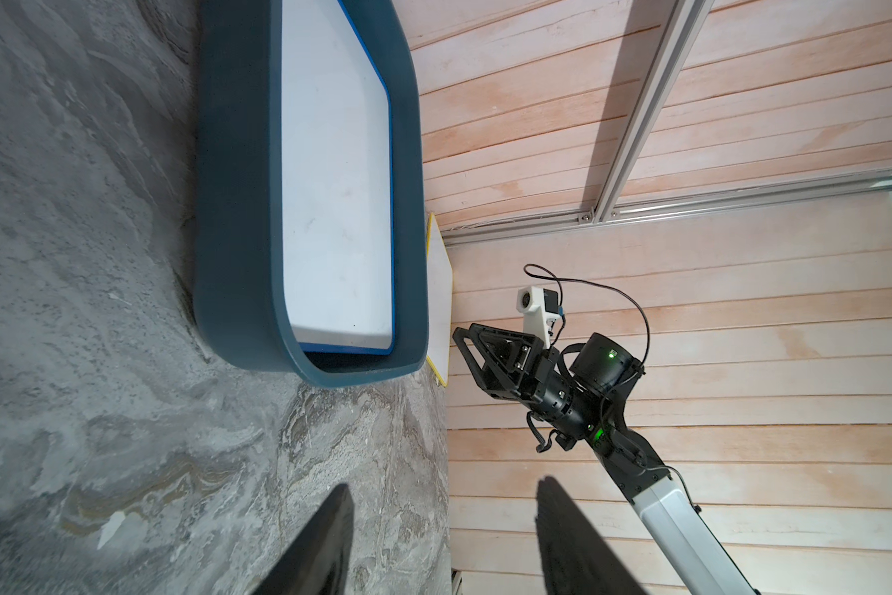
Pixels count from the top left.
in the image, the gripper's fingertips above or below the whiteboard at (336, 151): Below
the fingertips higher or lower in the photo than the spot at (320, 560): Higher
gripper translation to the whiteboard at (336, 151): Left: 9.9 cm, then up: 6.4 cm, then forward: 26.6 cm
